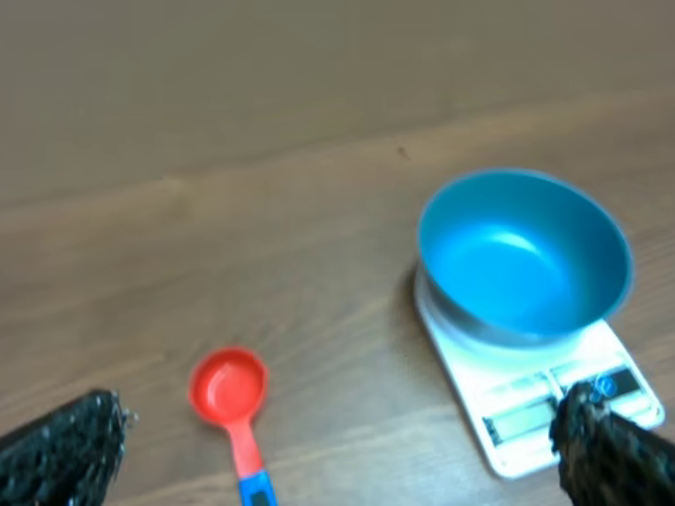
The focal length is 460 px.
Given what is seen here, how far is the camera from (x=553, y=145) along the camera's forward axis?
58.7 centimetres

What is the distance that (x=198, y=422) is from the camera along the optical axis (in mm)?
391

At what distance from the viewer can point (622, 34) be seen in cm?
60.0

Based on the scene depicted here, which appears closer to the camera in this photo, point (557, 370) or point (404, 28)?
point (557, 370)

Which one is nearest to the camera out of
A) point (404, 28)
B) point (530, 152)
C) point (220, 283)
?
point (220, 283)

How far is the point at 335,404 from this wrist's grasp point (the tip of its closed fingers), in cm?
31.6

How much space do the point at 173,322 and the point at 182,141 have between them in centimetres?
22.7

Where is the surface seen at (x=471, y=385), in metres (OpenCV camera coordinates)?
(0.112, 0.111, 0.378)

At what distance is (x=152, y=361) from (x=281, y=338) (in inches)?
4.78

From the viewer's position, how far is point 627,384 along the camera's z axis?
37.6 cm

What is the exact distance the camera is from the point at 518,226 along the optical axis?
0.439 meters

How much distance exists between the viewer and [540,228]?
1.412 ft

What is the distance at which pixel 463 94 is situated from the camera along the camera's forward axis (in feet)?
1.991

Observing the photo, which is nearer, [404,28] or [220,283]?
[220,283]

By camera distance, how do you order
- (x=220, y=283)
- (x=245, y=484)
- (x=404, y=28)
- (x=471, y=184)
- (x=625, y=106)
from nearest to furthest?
(x=245, y=484)
(x=471, y=184)
(x=220, y=283)
(x=404, y=28)
(x=625, y=106)

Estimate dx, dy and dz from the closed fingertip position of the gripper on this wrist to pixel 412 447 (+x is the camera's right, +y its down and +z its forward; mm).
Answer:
(61, 125, 276)

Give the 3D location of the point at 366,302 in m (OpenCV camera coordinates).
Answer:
(0.029, 0.050, 0.456)

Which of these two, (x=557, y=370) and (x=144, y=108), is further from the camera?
(x=144, y=108)

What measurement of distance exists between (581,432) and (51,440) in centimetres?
9.5

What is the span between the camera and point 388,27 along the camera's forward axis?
0.509 metres

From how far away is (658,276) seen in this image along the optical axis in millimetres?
460

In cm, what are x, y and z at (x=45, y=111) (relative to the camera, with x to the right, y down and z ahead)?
(-30.6, -14.8, 48.1)

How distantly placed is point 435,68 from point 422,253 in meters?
0.311

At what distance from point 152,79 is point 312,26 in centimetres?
17.9

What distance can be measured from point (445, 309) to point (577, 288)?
0.419 ft

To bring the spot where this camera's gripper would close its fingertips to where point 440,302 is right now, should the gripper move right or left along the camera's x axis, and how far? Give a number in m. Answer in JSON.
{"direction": "right", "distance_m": 0.083}

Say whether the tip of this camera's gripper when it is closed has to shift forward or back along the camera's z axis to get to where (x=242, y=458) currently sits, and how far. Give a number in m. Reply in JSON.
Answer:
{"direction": "forward", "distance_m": 0.259}
